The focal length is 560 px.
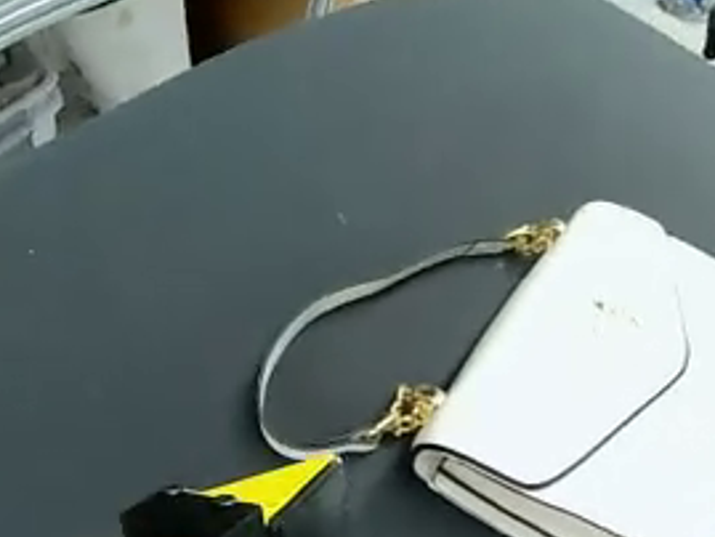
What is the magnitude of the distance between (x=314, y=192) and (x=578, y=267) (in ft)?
0.574

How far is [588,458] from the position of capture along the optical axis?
21.1cm

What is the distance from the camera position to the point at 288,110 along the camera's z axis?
42.2 centimetres

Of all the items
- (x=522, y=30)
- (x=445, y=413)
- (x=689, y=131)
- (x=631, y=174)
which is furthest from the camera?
(x=522, y=30)

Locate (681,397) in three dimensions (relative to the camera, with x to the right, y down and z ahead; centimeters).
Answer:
(15.1, 6.3, 23.0)

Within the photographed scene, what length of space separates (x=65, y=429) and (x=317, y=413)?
0.437 feet

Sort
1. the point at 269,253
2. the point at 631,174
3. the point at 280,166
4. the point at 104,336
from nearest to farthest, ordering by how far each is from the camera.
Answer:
the point at 104,336 < the point at 269,253 < the point at 280,166 < the point at 631,174

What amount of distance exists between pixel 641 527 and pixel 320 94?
37.9 cm

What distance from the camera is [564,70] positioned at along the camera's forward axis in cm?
53.9

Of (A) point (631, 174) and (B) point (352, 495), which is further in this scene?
(A) point (631, 174)

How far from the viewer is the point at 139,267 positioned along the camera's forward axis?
0.314m

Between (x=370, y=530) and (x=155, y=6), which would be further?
(x=155, y=6)

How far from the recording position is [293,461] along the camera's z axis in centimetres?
25.7

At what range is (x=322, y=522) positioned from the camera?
0.330ft

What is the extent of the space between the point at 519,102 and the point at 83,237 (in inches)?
14.83

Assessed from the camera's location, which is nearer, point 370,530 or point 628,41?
point 370,530

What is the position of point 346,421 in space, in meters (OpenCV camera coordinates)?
(-0.008, 0.074, 0.271)

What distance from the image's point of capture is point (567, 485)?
203mm

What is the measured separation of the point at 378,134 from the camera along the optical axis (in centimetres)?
41.7

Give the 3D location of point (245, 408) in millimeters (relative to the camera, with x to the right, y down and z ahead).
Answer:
(-58, 67, 270)

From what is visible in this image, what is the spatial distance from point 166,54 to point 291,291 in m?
1.107

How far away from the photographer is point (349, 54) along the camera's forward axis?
487mm

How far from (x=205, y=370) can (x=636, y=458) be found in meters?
0.210
